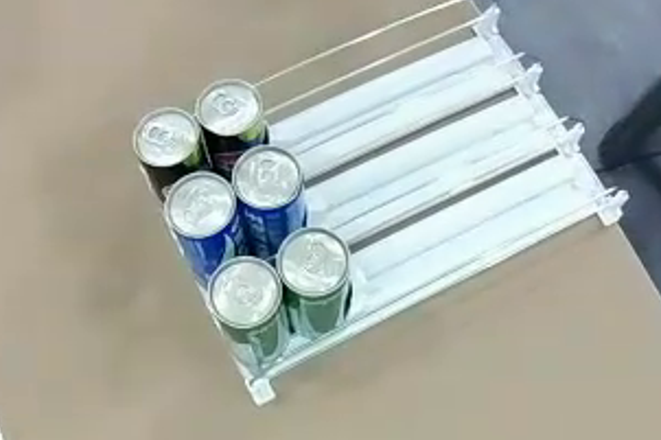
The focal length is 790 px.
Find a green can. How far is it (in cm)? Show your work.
Position in the image: (248, 307)
Opposite edges: (221, 325), (280, 296)
Apparent size = sqrt((280 - 221)^2 + (325 - 296)^2) = 66 px
Real size ≈ 4.5 cm
Depth = focal length * real size / apparent size = 790 * 4.5 / 66 = 53.9 cm
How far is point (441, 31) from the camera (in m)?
0.76
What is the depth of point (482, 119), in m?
0.73
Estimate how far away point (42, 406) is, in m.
0.66
